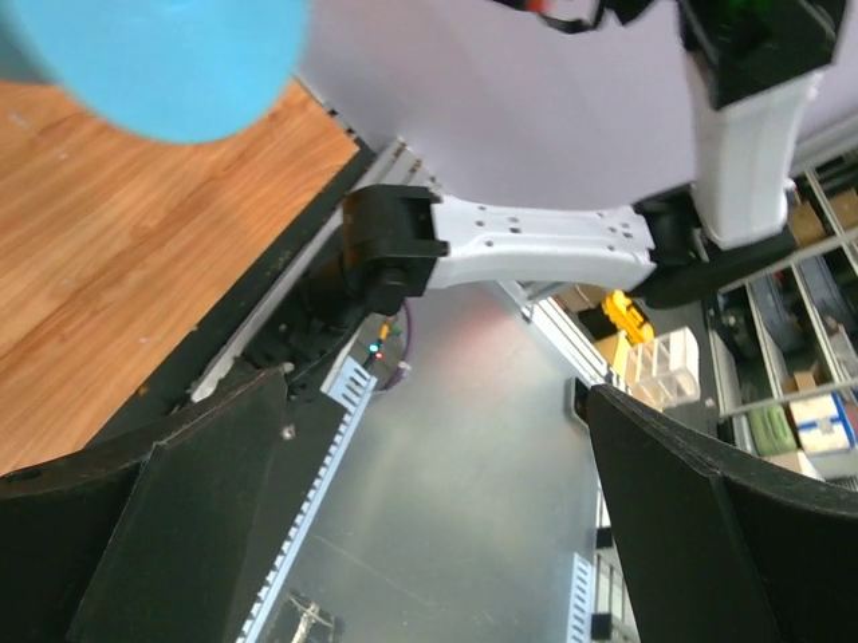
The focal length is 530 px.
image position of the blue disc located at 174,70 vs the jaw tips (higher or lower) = higher
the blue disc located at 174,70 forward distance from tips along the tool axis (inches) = 1.9
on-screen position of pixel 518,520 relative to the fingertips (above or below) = below
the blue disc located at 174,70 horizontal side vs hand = left
